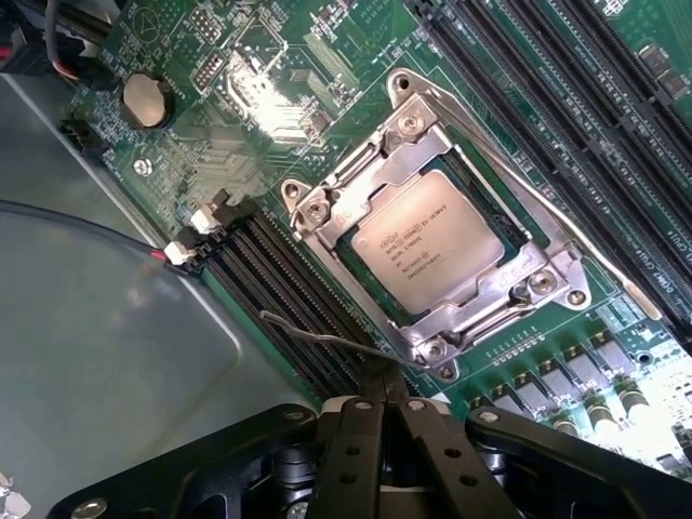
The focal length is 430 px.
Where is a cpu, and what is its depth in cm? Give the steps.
Pixel: (426, 240)
Edges: (377, 277), (469, 202)
Size in pixels = sqrt((469 - 377)^2 + (277 - 202)^2) = 119 px
Physical size: about 4.2 cm
Distance from the camera = focal length * physical size / size in pixels = 430 * 4.2 / 119 = 15.2 cm
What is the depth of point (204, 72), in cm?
16.3
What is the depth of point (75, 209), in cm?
16.9
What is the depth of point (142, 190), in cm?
18.9
